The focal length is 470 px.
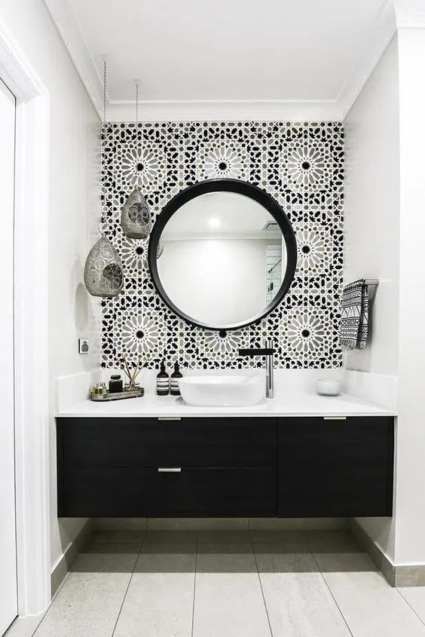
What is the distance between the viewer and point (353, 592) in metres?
2.09

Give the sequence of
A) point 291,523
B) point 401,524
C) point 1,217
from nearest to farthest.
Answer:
point 1,217
point 401,524
point 291,523

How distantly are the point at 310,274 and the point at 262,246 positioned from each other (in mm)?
339

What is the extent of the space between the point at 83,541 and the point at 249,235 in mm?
1982

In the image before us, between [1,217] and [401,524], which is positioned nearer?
[1,217]

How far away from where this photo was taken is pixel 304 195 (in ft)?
9.56

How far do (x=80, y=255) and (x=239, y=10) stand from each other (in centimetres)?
139

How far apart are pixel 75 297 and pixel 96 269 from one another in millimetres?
181

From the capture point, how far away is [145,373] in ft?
9.36

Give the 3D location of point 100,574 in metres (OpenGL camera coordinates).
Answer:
(-0.54, -1.23, -2.25)

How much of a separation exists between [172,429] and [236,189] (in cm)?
154

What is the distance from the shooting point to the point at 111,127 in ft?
9.62

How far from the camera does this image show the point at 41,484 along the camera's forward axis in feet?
6.40

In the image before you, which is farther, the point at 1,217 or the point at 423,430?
the point at 423,430

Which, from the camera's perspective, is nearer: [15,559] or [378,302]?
[15,559]

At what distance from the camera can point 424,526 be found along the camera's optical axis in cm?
213

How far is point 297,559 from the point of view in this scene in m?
2.42

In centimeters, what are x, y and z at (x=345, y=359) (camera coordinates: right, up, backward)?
(81, -25, -285)

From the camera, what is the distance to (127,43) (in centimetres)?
235

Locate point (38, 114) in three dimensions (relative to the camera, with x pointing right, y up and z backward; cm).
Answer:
(-72, 84, -193)

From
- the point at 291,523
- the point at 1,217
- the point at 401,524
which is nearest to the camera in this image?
the point at 1,217

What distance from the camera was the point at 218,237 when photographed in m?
2.89

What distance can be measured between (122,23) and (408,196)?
1.55m
